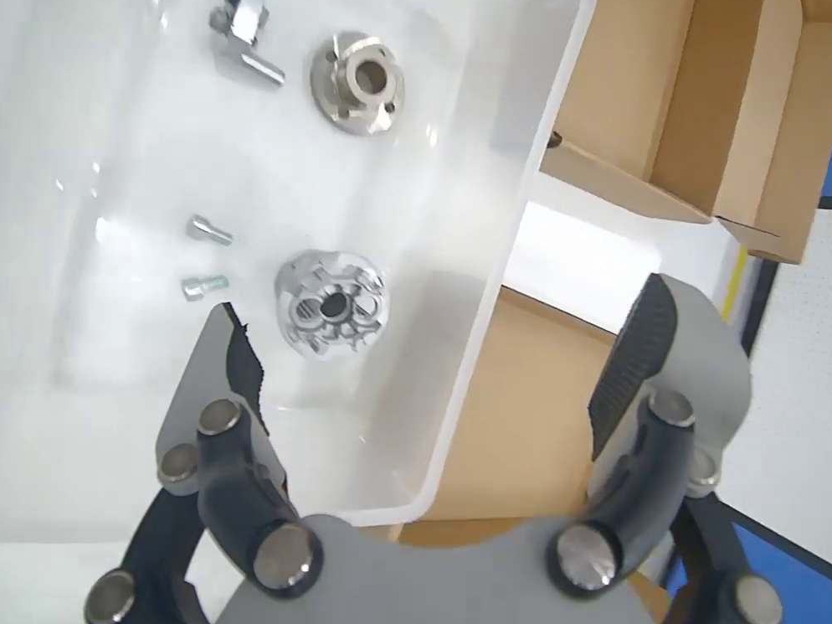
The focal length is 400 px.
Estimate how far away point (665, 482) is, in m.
0.066
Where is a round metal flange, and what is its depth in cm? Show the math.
Pixel: (356, 79)
Endpoints: (310, 83), (403, 83)
Apparent size = 403 - 310 = 93 px
Real size ≈ 5.3 cm
Distance = focal length · real size / apparent size = 400 · 5.3 / 93 = 22.8 cm
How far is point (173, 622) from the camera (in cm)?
6.1
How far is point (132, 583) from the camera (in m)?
0.063
